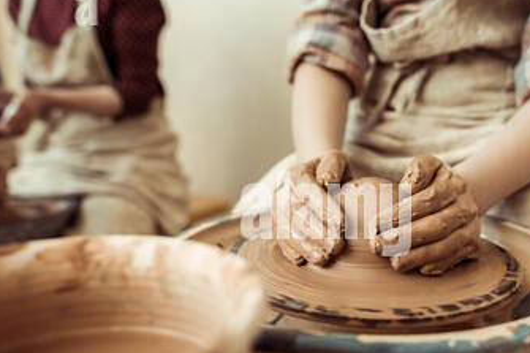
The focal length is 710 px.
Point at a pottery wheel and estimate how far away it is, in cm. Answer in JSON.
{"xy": [382, 287], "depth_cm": 68.0}
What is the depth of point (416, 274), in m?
0.700
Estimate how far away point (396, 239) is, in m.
0.679
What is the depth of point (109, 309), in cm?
56.1
